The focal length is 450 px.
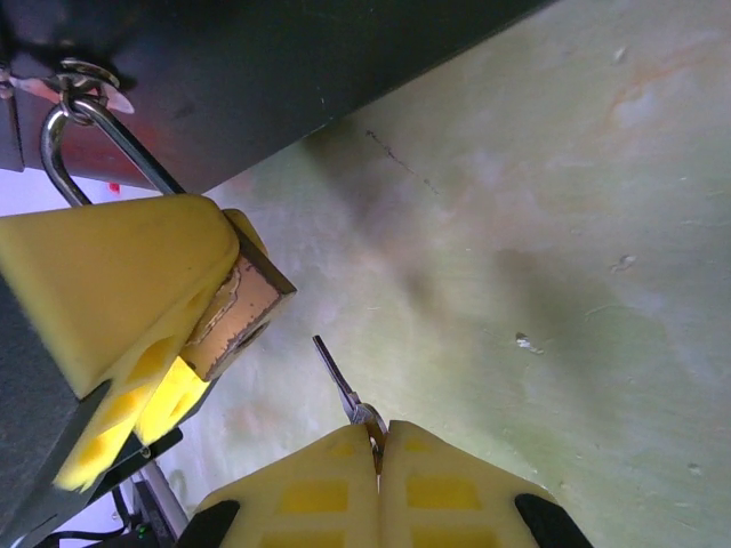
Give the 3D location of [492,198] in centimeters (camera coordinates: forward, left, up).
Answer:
(9.9, -2.8, 1.7)

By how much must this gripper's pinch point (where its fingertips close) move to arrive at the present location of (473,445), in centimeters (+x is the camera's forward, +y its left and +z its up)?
(1.1, -2.3, -0.4)

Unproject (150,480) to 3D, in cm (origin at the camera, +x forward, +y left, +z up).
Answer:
(39.9, 19.8, -18.6)

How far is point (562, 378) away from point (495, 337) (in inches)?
0.68

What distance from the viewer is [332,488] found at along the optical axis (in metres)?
0.068

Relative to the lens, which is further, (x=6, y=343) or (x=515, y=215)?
(x=515, y=215)

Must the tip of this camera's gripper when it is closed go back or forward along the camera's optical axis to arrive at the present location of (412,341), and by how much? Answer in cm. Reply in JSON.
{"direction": "forward", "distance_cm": 2.8}

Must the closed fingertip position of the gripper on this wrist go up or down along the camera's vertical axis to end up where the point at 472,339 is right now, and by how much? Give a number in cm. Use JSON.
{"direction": "up", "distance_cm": 2.1}

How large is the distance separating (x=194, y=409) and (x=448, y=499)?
0.093m

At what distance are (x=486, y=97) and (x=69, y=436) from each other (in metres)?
0.107

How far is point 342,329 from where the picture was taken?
14.9 cm

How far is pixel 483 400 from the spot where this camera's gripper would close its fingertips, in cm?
2.7

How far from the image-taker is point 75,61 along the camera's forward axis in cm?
10.6

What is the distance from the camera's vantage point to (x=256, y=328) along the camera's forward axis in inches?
3.84

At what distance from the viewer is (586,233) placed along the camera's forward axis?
82mm

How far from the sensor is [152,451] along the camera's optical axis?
0.454 ft

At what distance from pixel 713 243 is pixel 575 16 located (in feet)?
0.161

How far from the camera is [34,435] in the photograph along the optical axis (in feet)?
0.244

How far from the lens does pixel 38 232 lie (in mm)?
75

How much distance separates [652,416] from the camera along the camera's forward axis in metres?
0.073

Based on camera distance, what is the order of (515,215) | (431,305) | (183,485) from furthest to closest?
(183,485)
(431,305)
(515,215)

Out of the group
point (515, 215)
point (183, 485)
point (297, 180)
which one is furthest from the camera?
point (183, 485)

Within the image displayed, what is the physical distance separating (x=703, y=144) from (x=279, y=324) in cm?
15.6

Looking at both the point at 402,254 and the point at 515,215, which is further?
the point at 402,254

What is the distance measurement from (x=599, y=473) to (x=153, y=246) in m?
0.092

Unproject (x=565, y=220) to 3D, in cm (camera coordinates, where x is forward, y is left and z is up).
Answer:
(8.5, -3.8, 1.0)

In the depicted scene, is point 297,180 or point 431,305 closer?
point 431,305
